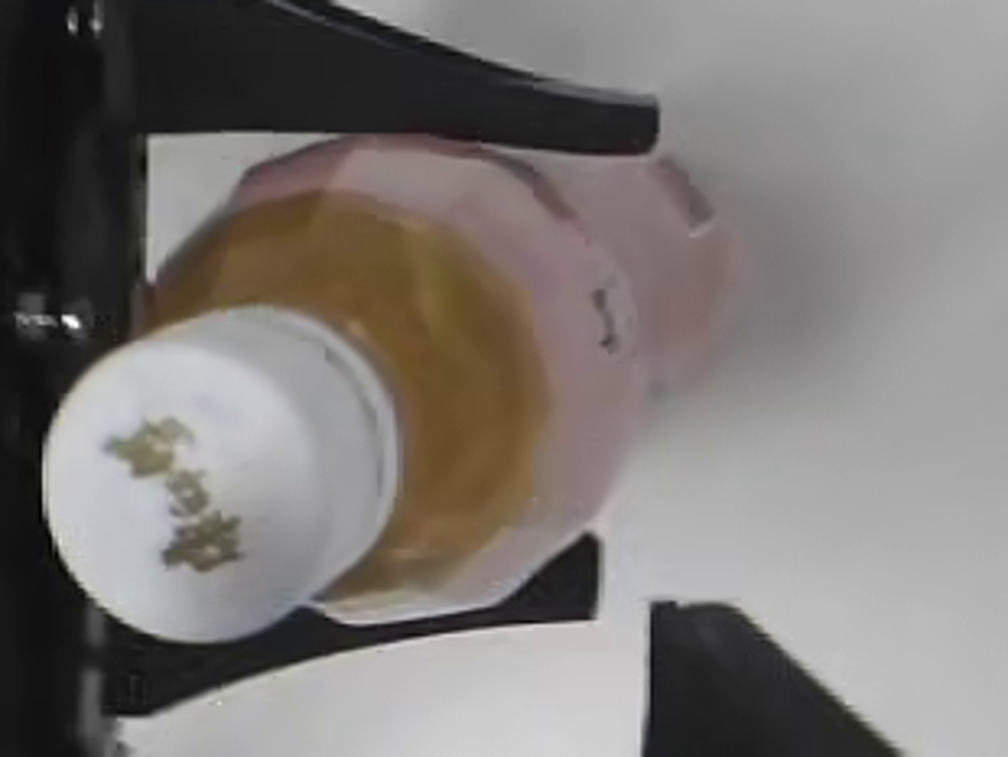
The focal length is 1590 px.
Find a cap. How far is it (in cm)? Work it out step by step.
Position in the image: (222, 475)
Endpoints: (60, 555), (389, 391)
Size in pixels = sqrt((389 - 60)^2 + (555 - 391)^2) = 368 px
Actual size: about 3.4 cm
Depth = focal length * actual size / size in pixels = 1590 * 3.4 / 368 = 14.7 cm
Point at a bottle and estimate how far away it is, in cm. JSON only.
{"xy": [489, 365], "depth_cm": 16.8}
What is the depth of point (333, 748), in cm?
36.5
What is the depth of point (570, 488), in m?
0.185
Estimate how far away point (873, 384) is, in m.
0.325
